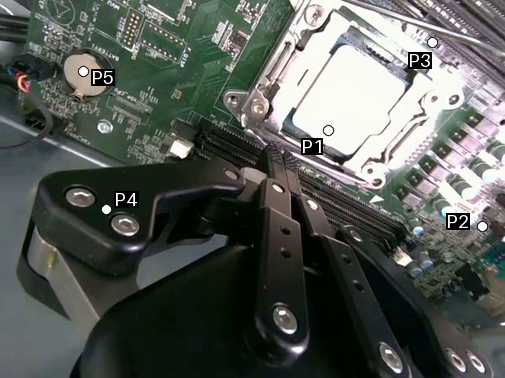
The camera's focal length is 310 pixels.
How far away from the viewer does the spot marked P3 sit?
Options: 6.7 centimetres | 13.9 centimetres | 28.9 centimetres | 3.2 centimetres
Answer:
13.9 centimetres
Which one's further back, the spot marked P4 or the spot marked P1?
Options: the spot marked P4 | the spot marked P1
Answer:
the spot marked P1
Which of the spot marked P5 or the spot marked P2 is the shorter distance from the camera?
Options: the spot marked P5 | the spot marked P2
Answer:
the spot marked P5
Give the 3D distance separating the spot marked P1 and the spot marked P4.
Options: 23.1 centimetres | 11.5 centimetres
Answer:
11.5 centimetres
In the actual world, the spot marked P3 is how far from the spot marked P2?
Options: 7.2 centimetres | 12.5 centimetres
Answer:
12.5 centimetres
